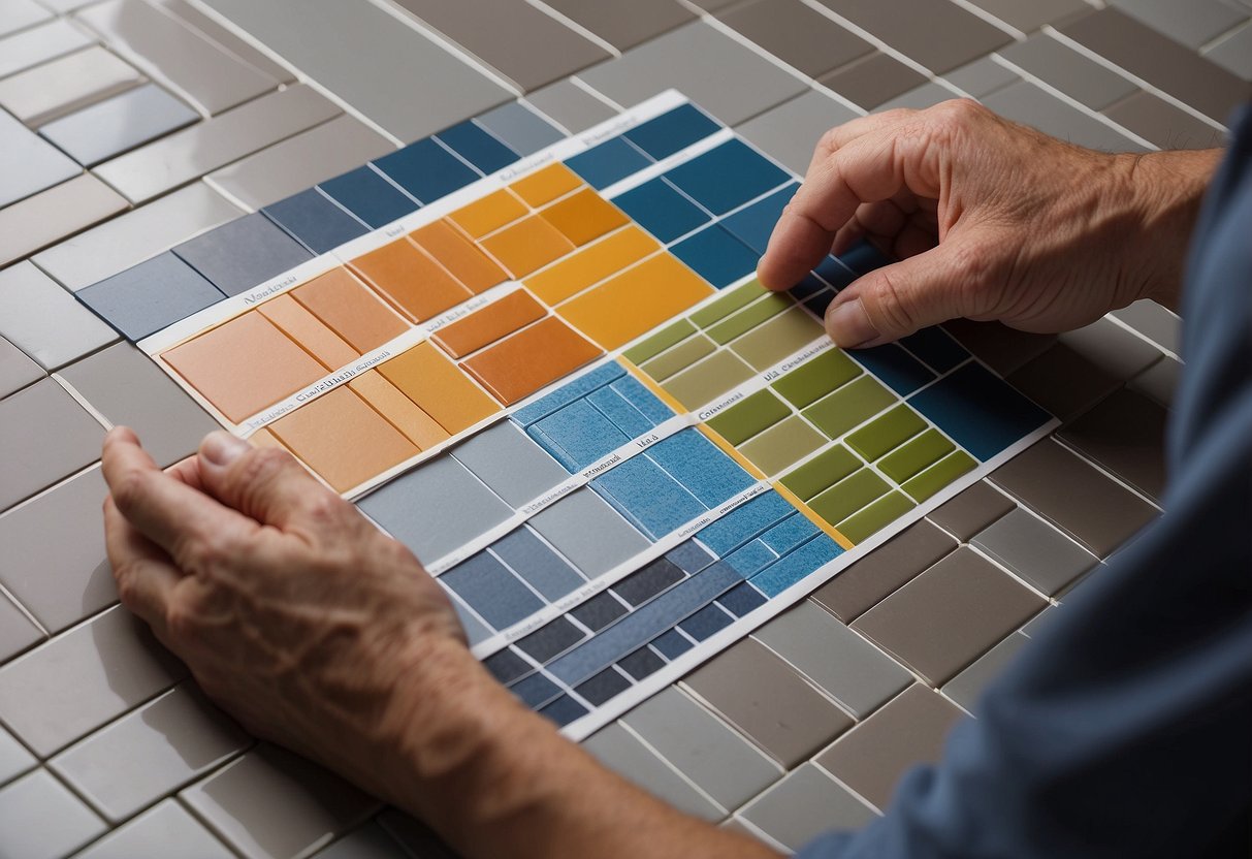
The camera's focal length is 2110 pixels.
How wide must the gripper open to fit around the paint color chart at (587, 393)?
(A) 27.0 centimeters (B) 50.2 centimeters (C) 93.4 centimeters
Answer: A
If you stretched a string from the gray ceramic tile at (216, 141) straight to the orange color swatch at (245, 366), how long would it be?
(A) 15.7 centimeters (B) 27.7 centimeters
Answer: A
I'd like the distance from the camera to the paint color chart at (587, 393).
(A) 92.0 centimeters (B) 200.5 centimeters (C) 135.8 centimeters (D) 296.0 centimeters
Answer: A
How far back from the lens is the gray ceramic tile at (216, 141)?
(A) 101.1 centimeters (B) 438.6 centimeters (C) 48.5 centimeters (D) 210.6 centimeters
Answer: A
